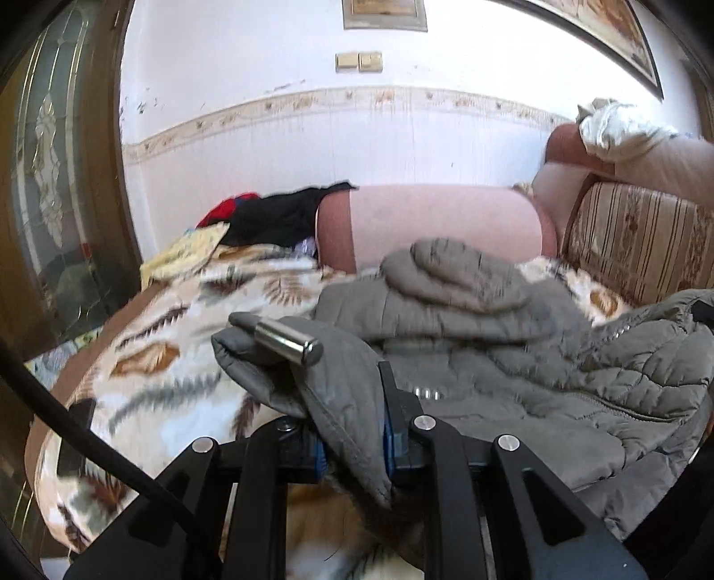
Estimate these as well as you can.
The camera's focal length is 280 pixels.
- Compare the spot at pixel (314, 69) with the spot at pixel (392, 270): which one is closer to the camera?
= spot at pixel (392, 270)
- I'm trying to figure out if the spot at pixel (368, 442) or the spot at pixel (588, 338) is closer to the camera. Which?
= spot at pixel (368, 442)
- So how far is the spot at pixel (519, 196) from the spot at pixel (545, 173) in cm?
= 26
- Of the spot at pixel (519, 196) and the spot at pixel (423, 444), is the latter farther from the camera? Return a boolean.
= False
- is the spot at pixel (545, 173) further away than 50 cm from cam
Return a boolean.
= True
- How far would I have to move to get from the spot at pixel (392, 270) to the spot at pixel (368, 442) in a straight line in cm?
= 43
